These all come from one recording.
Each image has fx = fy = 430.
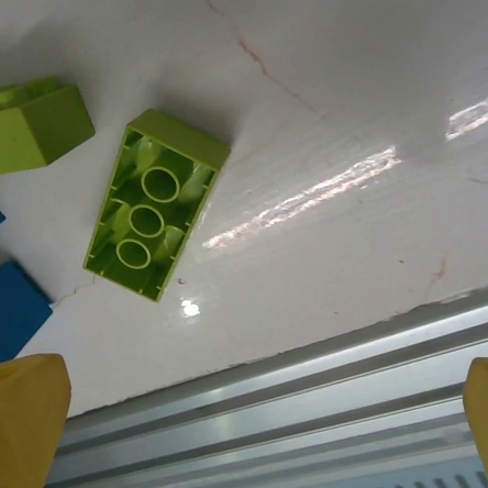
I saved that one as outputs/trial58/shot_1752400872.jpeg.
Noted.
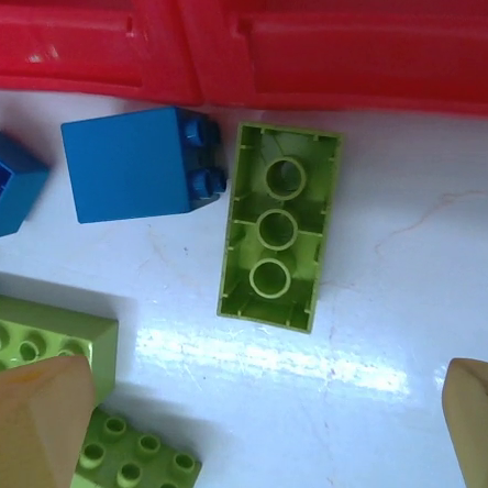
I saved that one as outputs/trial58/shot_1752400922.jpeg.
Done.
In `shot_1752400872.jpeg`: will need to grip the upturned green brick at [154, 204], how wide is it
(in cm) 3.1 cm
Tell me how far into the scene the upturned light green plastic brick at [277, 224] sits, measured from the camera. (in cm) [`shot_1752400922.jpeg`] 14.0 cm
